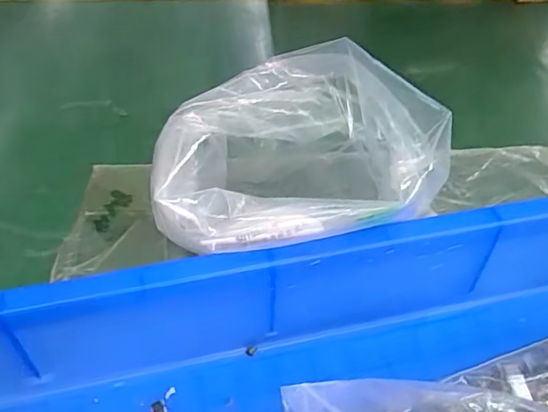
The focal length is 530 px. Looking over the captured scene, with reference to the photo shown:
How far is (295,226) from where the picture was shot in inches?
10.19

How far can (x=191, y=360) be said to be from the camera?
0.292 metres

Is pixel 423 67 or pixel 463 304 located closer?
pixel 463 304

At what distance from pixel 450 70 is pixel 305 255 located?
1.774 metres

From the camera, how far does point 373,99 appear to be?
313 millimetres

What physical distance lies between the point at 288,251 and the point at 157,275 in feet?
0.206

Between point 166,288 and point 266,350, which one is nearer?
point 166,288

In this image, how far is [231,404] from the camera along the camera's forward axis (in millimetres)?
277

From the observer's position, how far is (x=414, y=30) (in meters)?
1.898

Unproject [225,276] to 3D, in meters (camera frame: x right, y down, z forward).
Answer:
(-0.023, 0.034, 0.251)

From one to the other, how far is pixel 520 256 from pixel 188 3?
6.536 feet

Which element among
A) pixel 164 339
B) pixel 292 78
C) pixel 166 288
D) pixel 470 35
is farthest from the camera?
pixel 470 35

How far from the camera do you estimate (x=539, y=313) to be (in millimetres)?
318

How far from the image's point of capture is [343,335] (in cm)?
30.4

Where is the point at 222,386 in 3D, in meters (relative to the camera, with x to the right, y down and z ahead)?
(-0.028, 0.097, 0.283)

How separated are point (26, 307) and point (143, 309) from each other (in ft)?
0.167

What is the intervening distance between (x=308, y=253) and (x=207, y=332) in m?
0.073

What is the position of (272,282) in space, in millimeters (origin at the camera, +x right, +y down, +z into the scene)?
(-1, 38, 263)

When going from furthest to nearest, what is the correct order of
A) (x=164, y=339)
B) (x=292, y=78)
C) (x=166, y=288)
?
(x=292, y=78), (x=164, y=339), (x=166, y=288)

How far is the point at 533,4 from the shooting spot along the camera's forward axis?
1.674m

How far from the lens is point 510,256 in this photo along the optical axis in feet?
0.966
